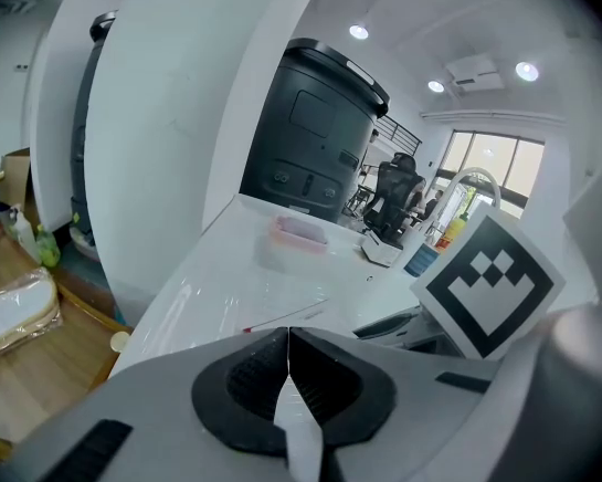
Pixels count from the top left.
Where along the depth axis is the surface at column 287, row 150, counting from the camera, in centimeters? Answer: 55.0 centimeters
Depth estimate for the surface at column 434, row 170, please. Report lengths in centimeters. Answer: 505.3 centimeters
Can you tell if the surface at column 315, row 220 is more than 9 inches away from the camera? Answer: Yes
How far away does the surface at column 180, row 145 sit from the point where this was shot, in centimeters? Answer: 14.0 centimeters
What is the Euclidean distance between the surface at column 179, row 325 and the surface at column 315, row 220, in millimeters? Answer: 349 millimeters
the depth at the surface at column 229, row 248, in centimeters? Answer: 20.7 centimeters
